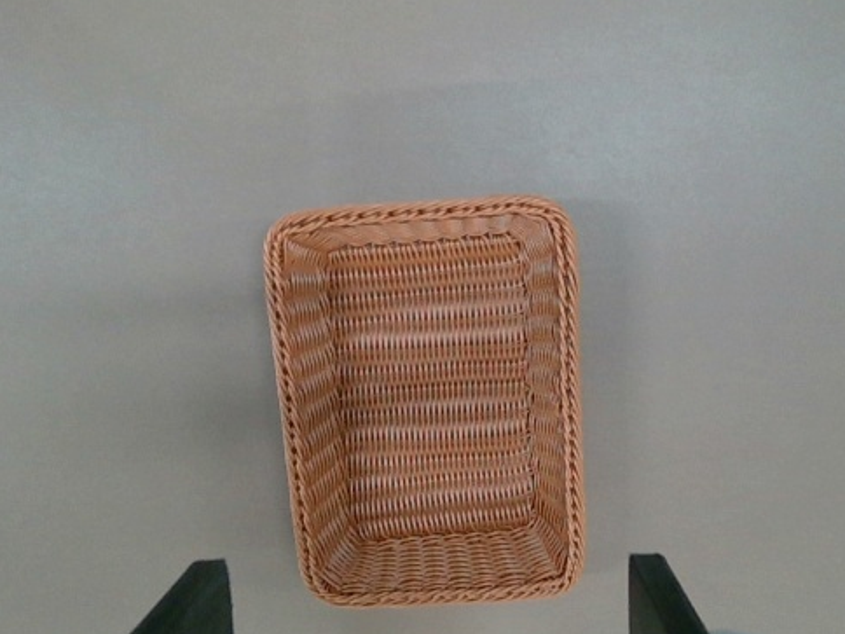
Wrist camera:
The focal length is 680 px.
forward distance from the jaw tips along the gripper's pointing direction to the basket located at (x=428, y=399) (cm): 43.5
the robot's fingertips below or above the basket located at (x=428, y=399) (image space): below
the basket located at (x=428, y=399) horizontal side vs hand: left
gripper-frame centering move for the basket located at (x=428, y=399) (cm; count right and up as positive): (-2.7, -5.9)
